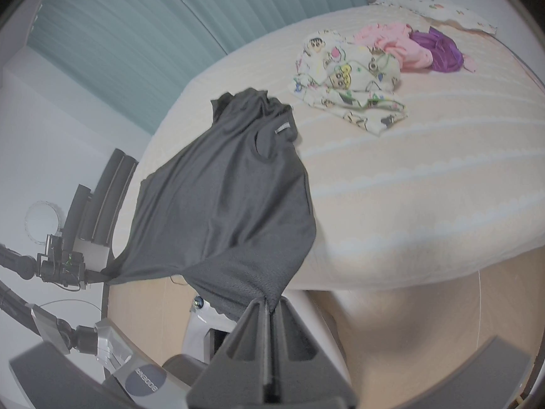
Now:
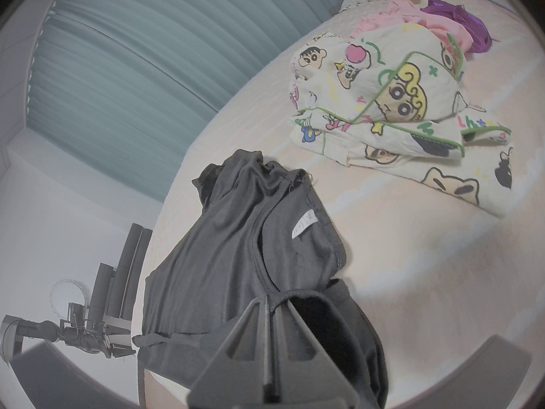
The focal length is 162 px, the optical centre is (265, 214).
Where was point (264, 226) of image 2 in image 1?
[259, 131]
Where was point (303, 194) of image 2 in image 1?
[286, 117]
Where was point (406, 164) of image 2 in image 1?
[338, 108]
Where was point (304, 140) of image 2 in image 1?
[295, 90]
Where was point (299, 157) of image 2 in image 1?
[289, 99]
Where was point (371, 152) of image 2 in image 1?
[324, 101]
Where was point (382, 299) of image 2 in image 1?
[311, 157]
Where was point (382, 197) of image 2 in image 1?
[323, 122]
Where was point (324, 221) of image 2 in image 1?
[293, 127]
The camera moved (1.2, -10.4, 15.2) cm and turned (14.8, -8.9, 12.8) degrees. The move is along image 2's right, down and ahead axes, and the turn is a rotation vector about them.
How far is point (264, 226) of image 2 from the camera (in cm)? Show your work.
Match in image 1: (259, 131)
Lens distortion: too large to triangulate
Estimated depth ≈ 20.2 cm
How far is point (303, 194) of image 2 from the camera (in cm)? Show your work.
Match in image 1: (286, 117)
Lens distortion: too large to triangulate
Estimated depth ≈ 18.0 cm
